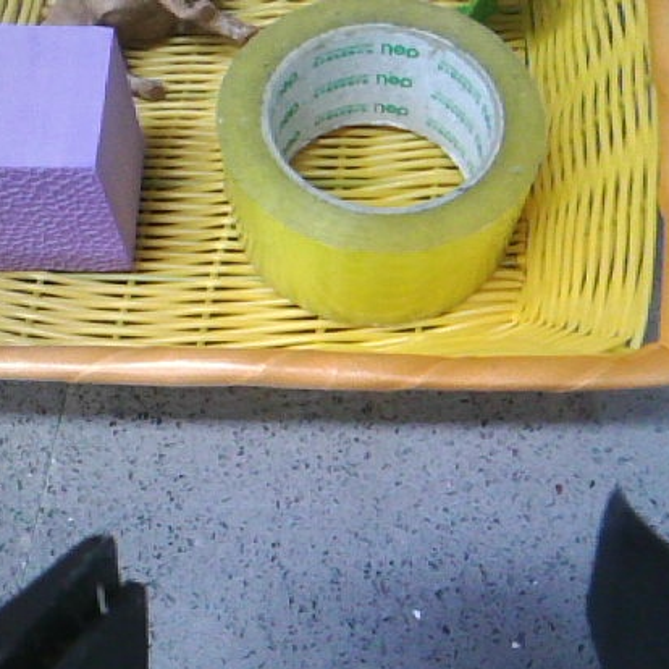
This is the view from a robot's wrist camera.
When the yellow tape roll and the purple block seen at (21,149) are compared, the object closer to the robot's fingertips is the purple block.
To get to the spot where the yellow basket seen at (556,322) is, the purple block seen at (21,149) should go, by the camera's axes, 17.1 cm to the right, 5.2 cm down and 2.5 cm forward.
